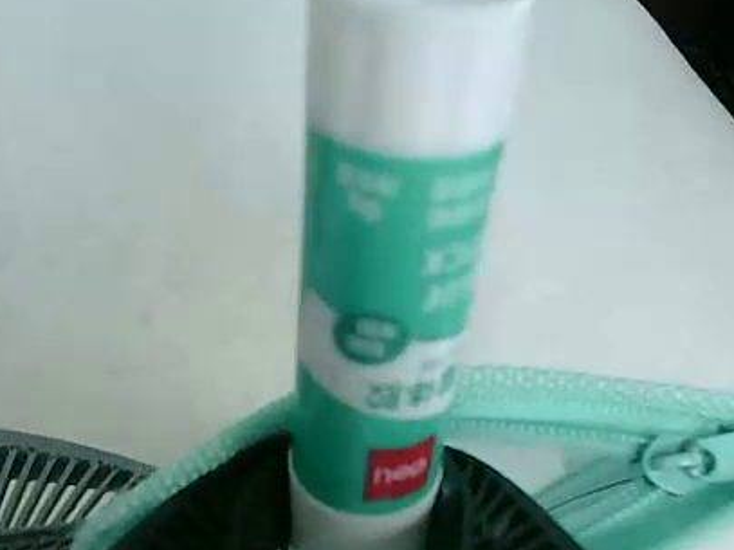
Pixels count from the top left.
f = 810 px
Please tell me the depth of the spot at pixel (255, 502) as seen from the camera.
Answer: About 4.5 in
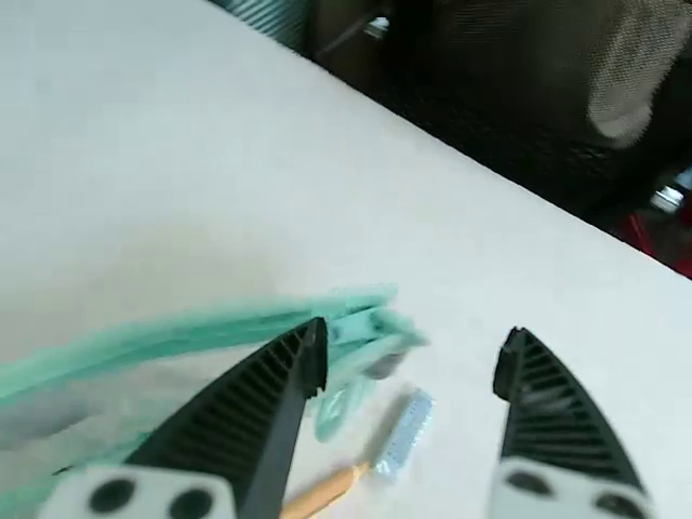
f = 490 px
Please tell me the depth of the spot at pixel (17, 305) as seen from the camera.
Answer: About 12.3 in
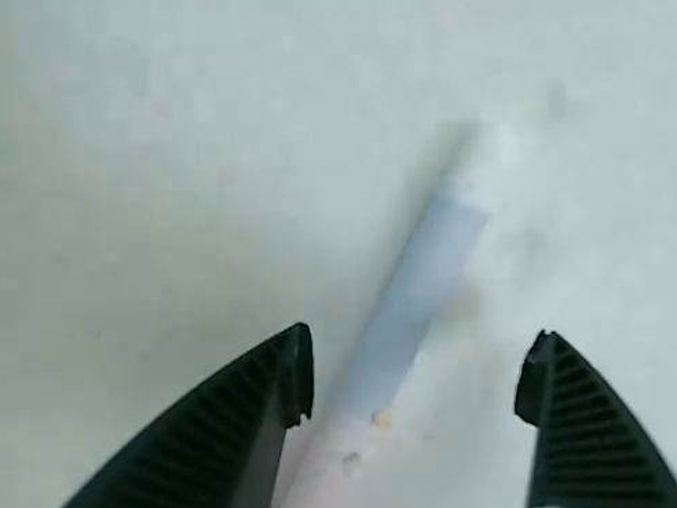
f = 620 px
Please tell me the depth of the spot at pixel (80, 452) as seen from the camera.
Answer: About 7.3 in
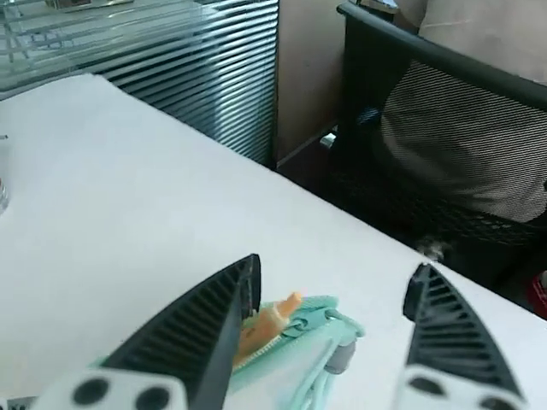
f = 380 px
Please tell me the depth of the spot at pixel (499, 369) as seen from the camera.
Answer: About 3.2 in
